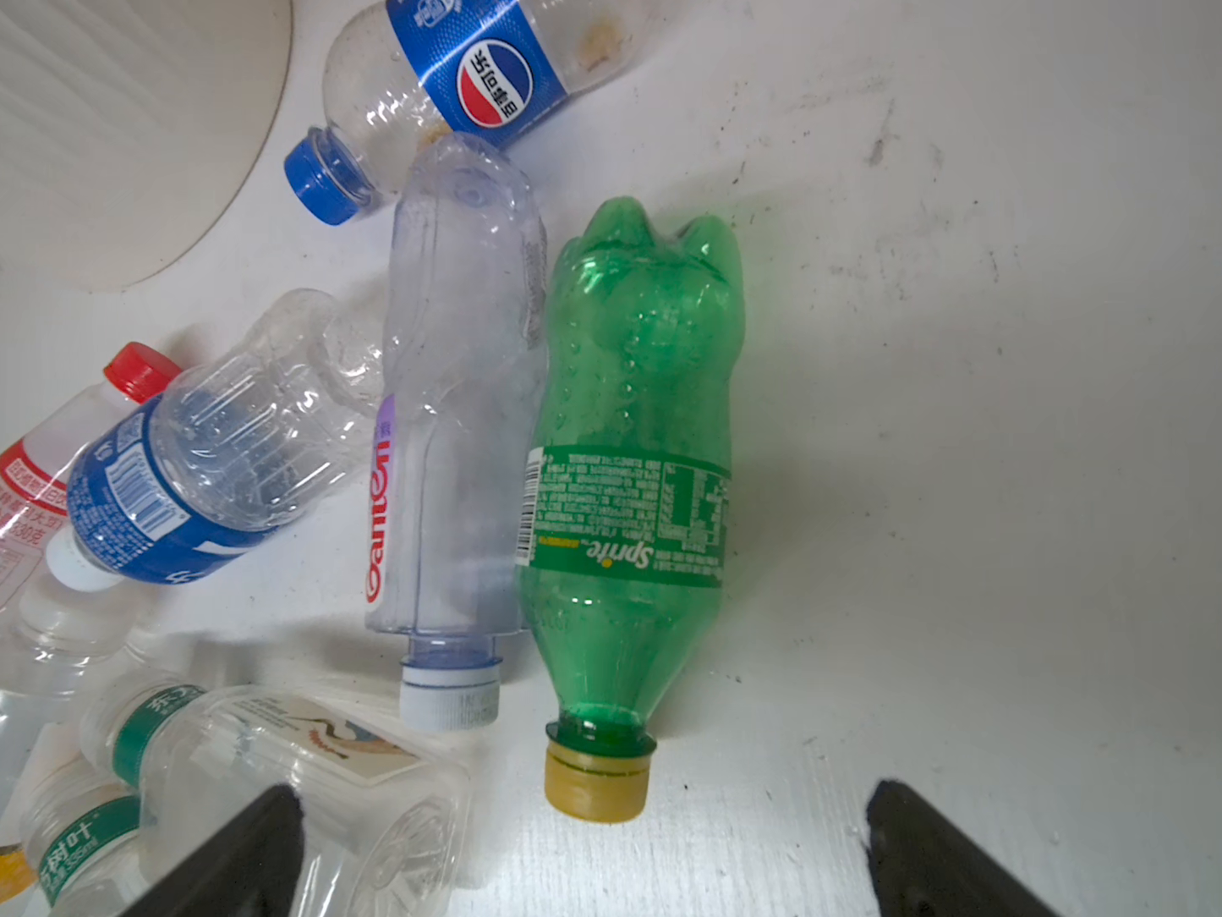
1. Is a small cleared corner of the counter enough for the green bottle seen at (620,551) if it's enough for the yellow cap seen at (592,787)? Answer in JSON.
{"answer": "no"}
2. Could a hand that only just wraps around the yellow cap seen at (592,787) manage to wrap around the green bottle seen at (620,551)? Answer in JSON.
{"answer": "no"}
